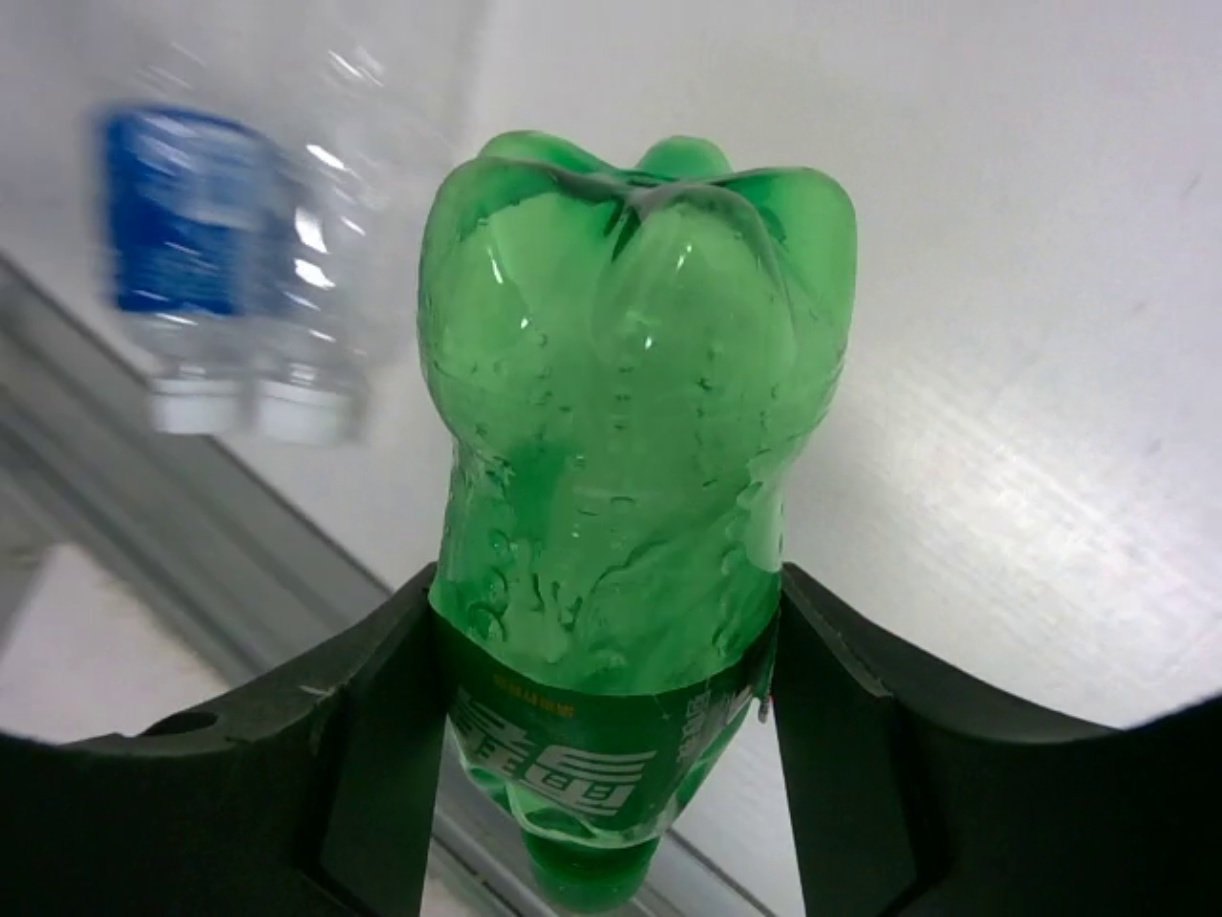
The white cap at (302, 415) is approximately 1.9 centimetres in width.
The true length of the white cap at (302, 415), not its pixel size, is 3.1 centimetres.
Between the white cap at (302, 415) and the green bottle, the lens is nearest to the green bottle.
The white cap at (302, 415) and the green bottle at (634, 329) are 20.0 centimetres apart.
